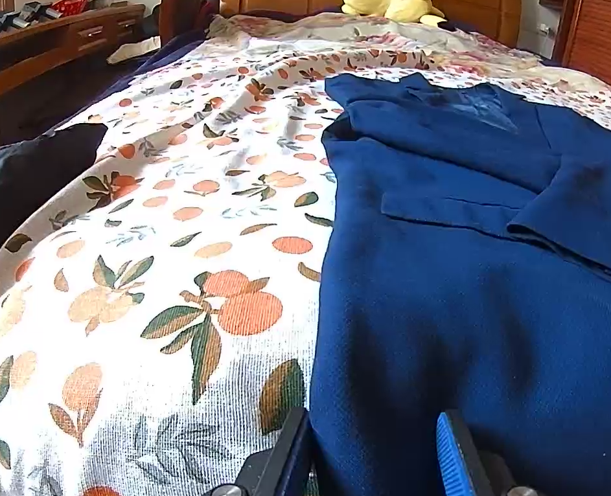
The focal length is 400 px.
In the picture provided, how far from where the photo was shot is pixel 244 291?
15.6cm

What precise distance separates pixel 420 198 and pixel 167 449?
0.19 metres

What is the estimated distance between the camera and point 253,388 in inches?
4.64

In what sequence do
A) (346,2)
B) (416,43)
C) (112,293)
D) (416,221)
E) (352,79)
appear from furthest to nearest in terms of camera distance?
(346,2)
(416,43)
(352,79)
(416,221)
(112,293)

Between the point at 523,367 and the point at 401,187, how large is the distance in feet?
0.51

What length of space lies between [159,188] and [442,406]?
252mm

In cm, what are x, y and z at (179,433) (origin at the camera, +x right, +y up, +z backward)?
(-4.1, -5.5, -11.0)

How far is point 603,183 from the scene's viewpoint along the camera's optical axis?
25.2cm

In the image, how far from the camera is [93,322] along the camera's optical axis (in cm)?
15.1

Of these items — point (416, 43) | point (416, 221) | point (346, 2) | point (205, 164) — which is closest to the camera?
point (416, 221)

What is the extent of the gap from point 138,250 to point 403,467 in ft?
0.56

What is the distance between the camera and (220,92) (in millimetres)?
533

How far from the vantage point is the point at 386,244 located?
0.17 meters

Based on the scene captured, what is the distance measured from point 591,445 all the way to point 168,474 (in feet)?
0.45

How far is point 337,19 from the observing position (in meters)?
1.38

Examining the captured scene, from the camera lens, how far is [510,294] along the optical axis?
14.0cm

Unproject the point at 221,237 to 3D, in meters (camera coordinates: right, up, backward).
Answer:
(-0.044, 0.006, -0.205)

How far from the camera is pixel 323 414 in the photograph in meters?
0.10

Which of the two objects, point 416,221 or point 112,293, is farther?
point 416,221

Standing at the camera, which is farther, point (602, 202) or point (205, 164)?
point (205, 164)

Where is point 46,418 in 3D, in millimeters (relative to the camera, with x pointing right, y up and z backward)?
(-99, -55, -115)

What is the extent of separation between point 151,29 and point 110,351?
72.18 inches

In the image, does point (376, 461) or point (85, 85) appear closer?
point (376, 461)
